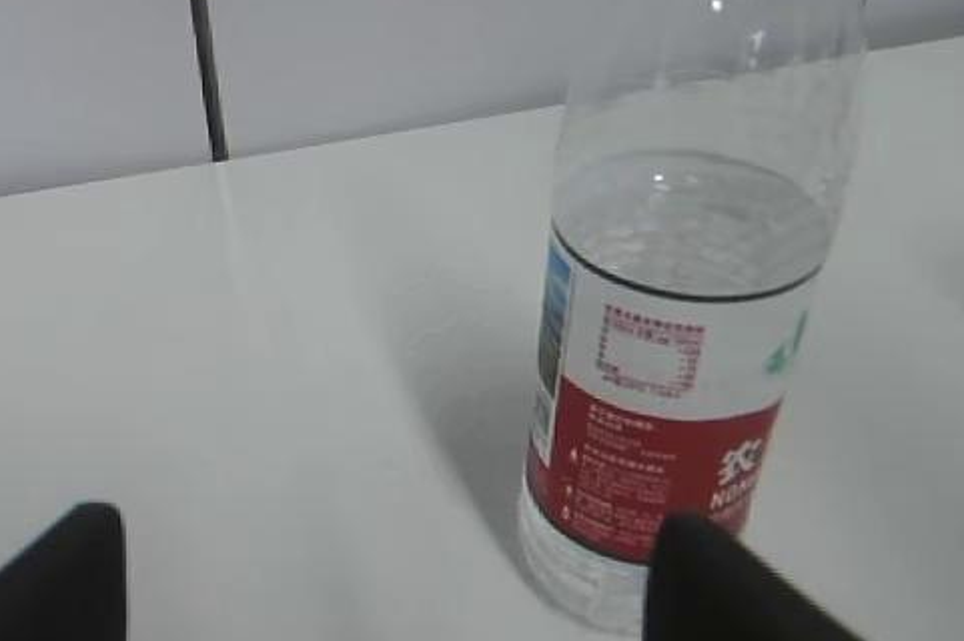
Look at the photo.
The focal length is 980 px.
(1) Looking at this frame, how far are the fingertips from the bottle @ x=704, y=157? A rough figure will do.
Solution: Approximately 5 inches.
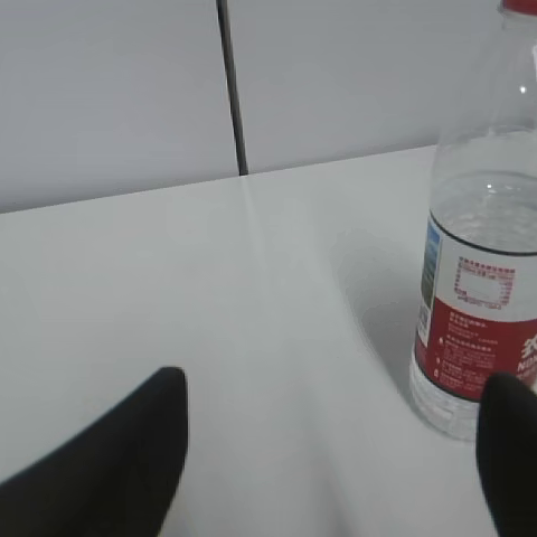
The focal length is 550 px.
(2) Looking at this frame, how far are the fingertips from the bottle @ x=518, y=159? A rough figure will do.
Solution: Approximately 5 inches.
